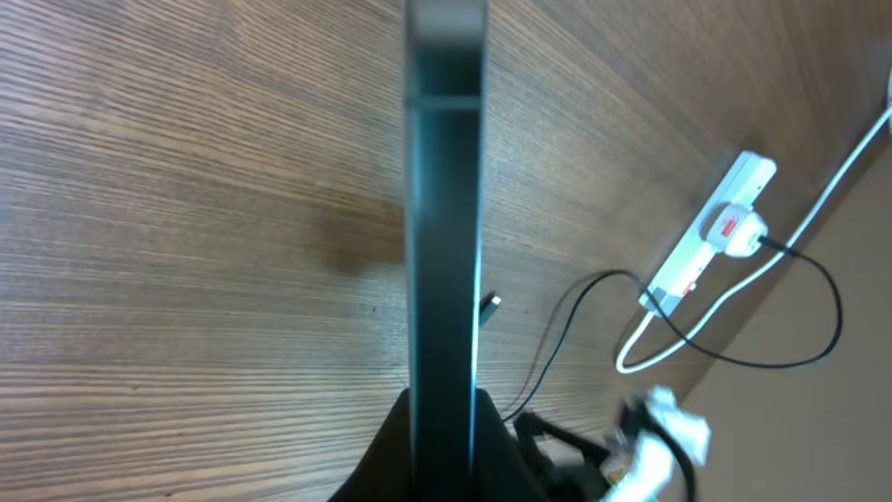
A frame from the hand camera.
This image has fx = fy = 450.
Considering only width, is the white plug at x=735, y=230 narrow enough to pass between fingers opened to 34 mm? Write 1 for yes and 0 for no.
0
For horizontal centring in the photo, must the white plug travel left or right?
left
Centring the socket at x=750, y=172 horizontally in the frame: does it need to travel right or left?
left
